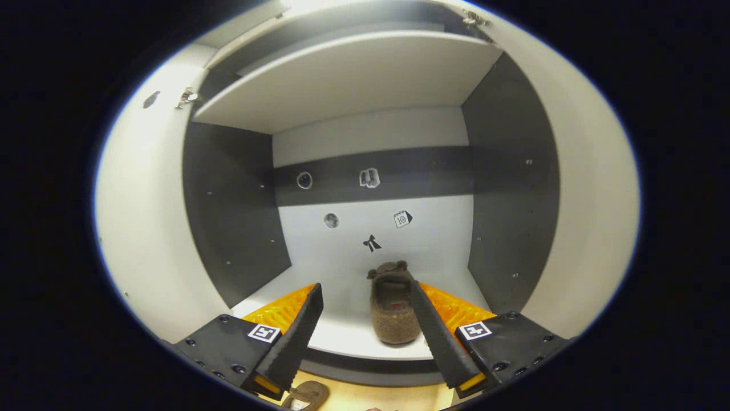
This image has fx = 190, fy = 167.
Camera distance of the spot at pixel (489, 185)? In inches, please. Answer in JSON. -> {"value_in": 10.2}
Quick one: depth of the spot at pixel (328, 170)? In inches, please. Answer in JSON. -> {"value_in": 16.6}
Of the spot at pixel (401, 84) and the spot at pixel (353, 178), which sits deeper in the scene? Answer in JSON. -> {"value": "spot at pixel (353, 178)"}
depth from camera for the spot at pixel (485, 255)
In inches, please. Answer in JSON. -> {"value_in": 11.0}
Tell me the distance between the camera and the spot at pixel (507, 228). In inches, please. Answer in JSON. -> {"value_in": 7.8}
Along the viewing direction, how far away is the spot at pixel (256, 110)? In inches, please. Answer in JSON. -> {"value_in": 9.8}
